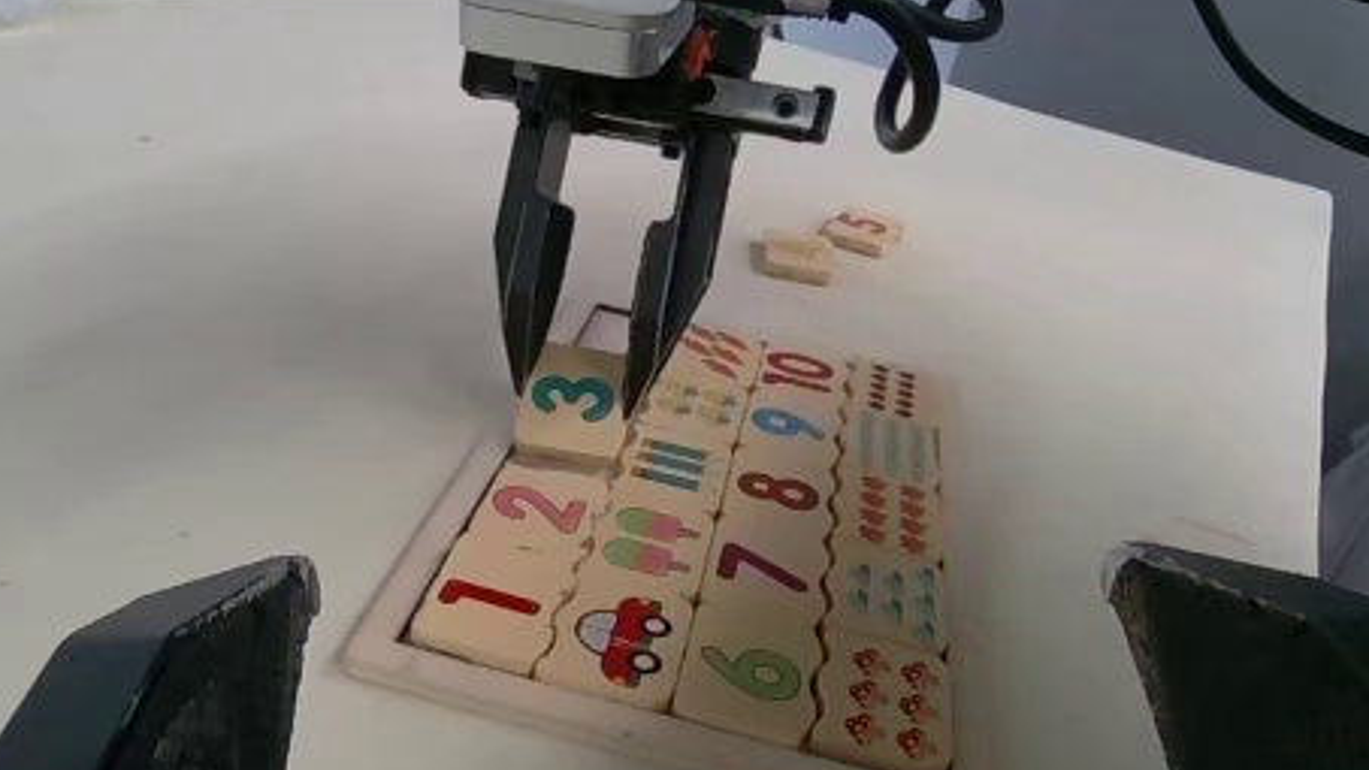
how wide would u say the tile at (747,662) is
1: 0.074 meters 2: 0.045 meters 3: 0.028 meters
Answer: 3: 0.028 meters
